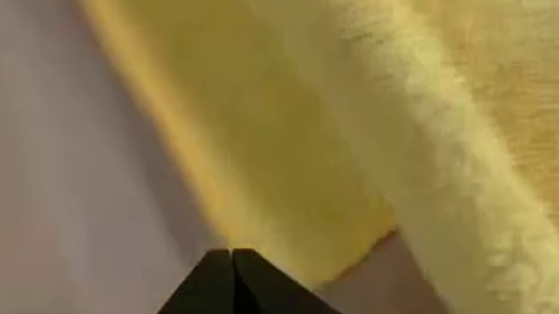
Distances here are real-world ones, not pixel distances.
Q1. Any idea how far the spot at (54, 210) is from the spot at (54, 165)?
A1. 15 millimetres

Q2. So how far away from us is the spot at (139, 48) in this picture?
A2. 175 millimetres

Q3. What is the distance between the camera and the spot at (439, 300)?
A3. 143 millimetres

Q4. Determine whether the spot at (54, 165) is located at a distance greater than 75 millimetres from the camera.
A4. yes

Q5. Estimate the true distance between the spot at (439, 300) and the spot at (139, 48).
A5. 110 millimetres

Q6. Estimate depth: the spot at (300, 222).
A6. 155 millimetres

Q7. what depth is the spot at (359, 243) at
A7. 150 millimetres

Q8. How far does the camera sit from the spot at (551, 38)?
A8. 146 millimetres

